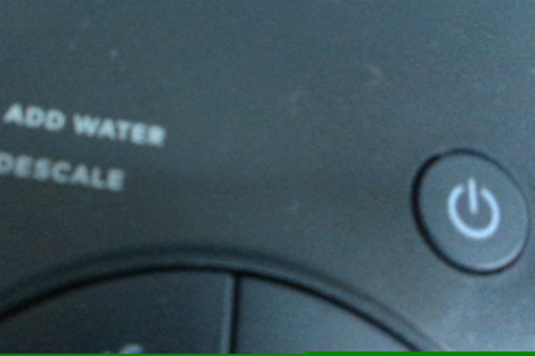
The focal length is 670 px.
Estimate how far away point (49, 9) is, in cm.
6.7
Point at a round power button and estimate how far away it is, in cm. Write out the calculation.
Location: (471, 211)
Edge pixels: (471, 155), (471, 270)
Apparent size = 270 - 155 = 115 px
True size ≈ 1.1 cm
Distance from the camera = focal length * true size / apparent size = 670 * 1.1 / 115 = 6.4 cm
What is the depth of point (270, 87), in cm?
6.8
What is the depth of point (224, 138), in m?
0.065
